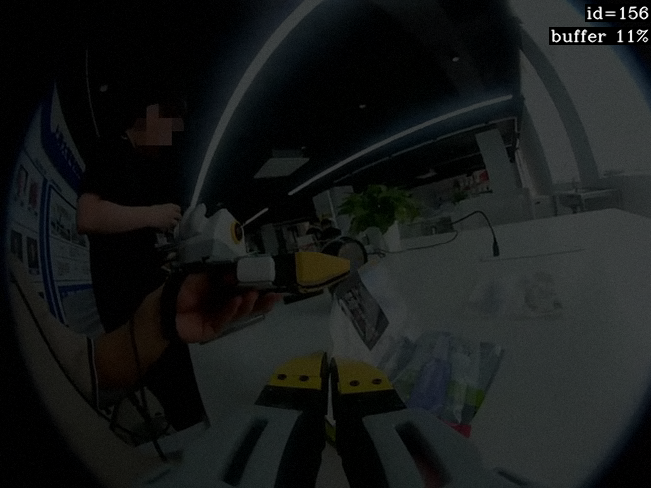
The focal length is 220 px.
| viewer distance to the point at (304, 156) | 3.901 m |
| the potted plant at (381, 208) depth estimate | 0.871 m |
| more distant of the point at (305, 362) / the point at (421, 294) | the point at (421, 294) |
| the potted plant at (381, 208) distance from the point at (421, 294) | 0.563 m |
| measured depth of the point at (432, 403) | 0.118 m |
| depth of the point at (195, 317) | 0.182 m |
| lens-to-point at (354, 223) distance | 0.908 m |
